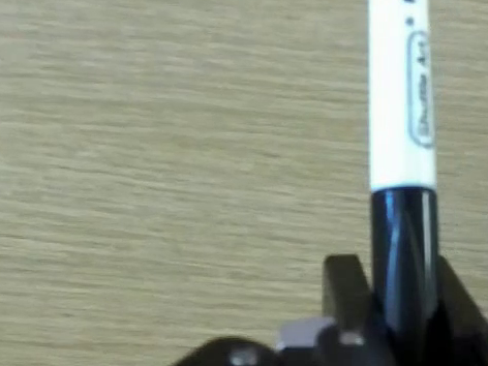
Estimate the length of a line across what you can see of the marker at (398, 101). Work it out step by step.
Physical size: about 1.2 cm
Edge pixels: (370, 102), (434, 101)
Apparent size = sqrt((434 - 370)^2 + (102 - 101)^2) = 64 px
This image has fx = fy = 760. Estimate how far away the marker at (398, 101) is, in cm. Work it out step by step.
Depth = focal length * physical size / apparent size = 760 * 1.2 / 64 = 14.2 cm
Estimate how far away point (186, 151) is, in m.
0.245
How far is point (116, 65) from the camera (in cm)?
23.7
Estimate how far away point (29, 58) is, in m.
0.233
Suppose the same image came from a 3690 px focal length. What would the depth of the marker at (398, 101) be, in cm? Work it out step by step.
Depth = focal length * physical size / apparent size = 3690 * 1.2 / 64 = 69.2 cm
